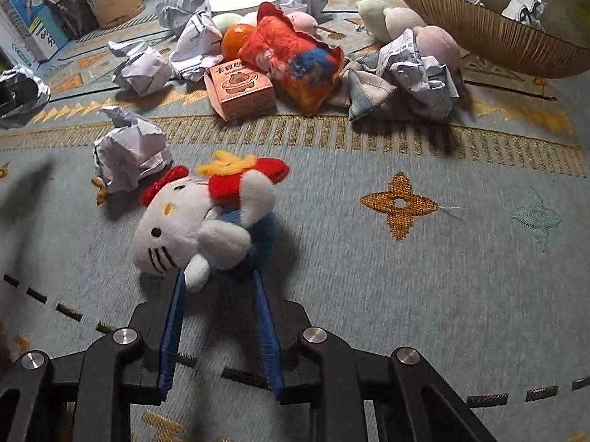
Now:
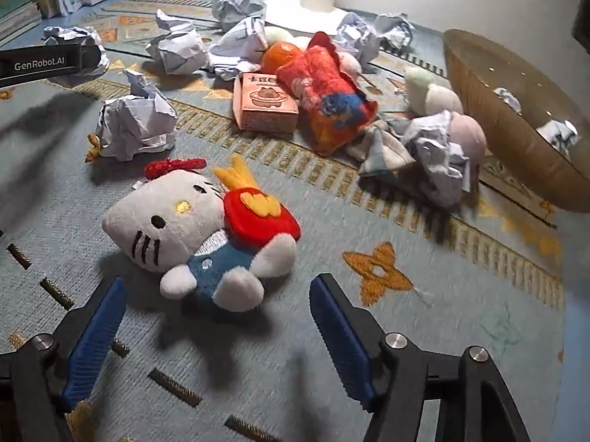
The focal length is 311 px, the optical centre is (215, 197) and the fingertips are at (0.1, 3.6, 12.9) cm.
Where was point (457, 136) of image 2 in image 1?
[426, 48]
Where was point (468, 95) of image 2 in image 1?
[424, 6]
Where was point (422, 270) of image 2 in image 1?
[441, 187]
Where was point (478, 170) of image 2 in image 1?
[460, 73]
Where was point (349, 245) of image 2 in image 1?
[364, 189]
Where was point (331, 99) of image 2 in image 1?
[296, 61]
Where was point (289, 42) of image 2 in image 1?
[240, 23]
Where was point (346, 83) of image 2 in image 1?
[305, 41]
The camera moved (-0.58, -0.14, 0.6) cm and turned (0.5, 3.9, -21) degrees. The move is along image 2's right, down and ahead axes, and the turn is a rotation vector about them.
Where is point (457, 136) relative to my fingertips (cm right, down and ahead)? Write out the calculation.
In image 1: (426, 48)
Lens distortion: too large to triangulate
Depth ≈ 16.5 cm
Right of the camera ≈ 16.9 cm
Down from the camera ≈ -4.3 cm
From the fingertips = (right, down, depth) − fingertips = (16.9, -4.3, 16.5) − (0.1, 3.6, 12.9) = (16.8, -7.9, 3.6) cm
If I closed now, would that point be between the fingertips? no
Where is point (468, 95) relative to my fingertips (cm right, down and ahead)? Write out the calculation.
In image 1: (424, 6)
Lens distortion: too large to triangulate
Depth ≈ 18.1 cm
Right of the camera ≈ 20.8 cm
Down from the camera ≈ -8.4 cm
From the fingertips = (right, down, depth) − fingertips = (20.8, -8.4, 18.1) − (0.1, 3.6, 12.9) = (20.7, -12.0, 5.2) cm
If I closed now, would that point be between the fingertips? no
